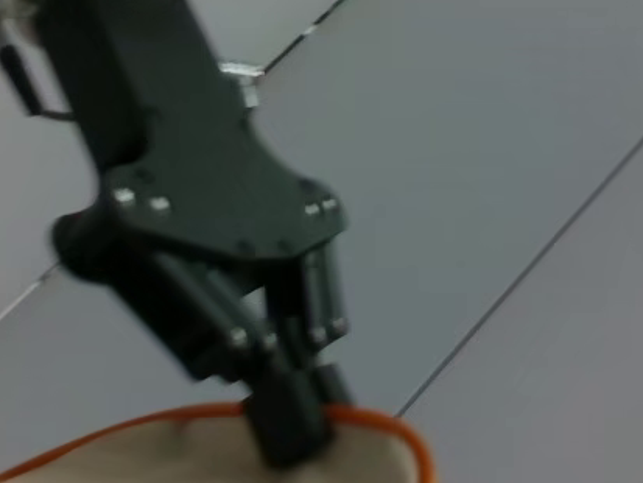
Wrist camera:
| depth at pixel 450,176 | 28.7 inches |
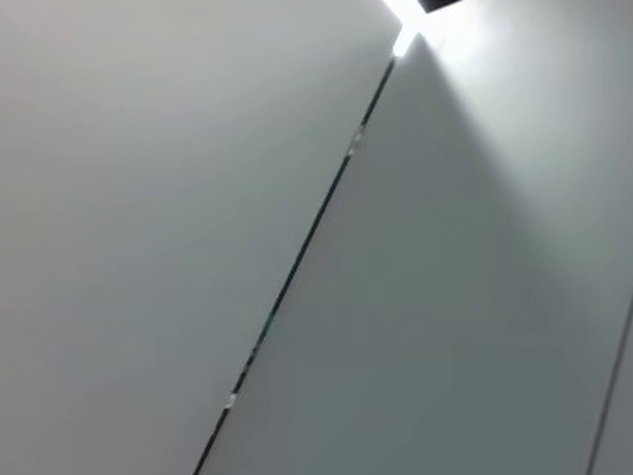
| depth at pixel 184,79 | 38.5 inches |
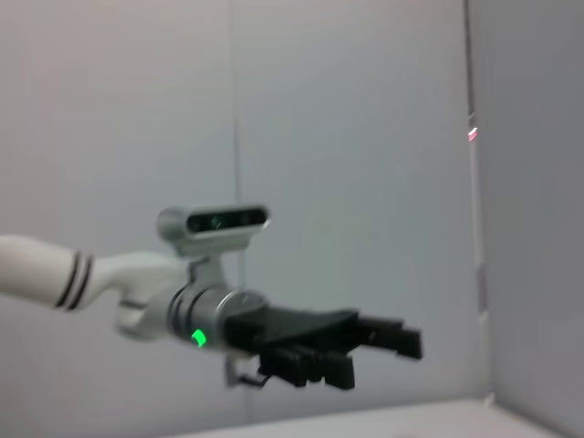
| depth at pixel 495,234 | 36.4 inches |
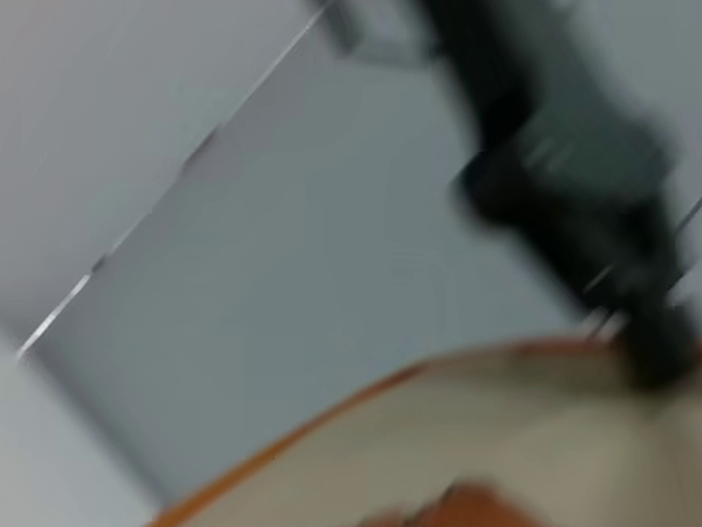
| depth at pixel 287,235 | 34.8 inches |
